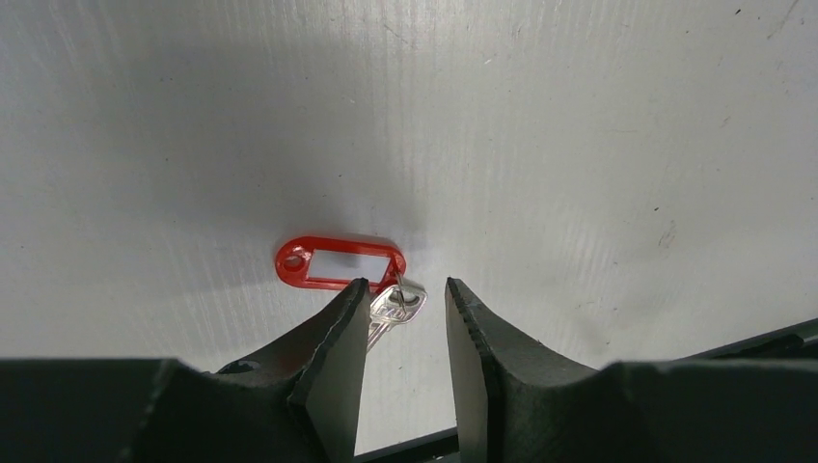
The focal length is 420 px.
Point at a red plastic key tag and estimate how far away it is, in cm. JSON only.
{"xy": [319, 262], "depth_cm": 14.8}
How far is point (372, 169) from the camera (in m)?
0.135
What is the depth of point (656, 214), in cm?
19.1
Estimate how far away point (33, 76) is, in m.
0.095
